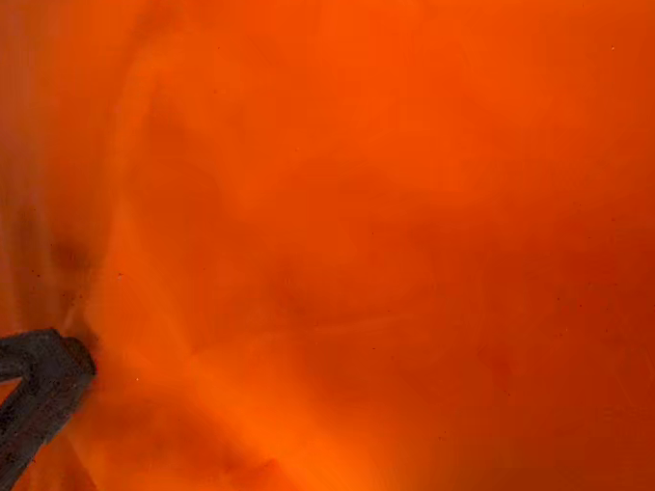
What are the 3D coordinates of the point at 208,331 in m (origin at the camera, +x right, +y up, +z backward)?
(-0.025, -0.019, -0.155)

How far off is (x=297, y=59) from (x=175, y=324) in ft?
0.231

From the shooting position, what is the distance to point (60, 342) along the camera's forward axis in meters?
0.238

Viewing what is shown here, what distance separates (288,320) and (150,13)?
8.8 cm

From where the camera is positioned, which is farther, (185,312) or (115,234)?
(115,234)

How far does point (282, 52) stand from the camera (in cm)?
13.7

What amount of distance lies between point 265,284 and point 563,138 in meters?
0.070

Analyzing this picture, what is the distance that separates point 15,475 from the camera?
0.246 metres

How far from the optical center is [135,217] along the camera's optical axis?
18.9cm

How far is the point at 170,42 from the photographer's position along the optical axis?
0.171 meters

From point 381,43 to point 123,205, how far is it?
0.342 ft

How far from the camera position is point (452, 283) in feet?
0.342

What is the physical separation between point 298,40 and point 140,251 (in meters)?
0.078

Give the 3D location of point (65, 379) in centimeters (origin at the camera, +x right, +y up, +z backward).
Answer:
(-8.2, -4.3, -23.7)

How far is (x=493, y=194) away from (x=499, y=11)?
0.025m

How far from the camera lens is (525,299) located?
9.5cm

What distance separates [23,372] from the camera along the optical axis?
238mm

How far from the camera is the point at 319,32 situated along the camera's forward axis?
0.422 feet

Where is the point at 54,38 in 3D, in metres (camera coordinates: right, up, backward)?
(-0.079, 0.057, -0.235)
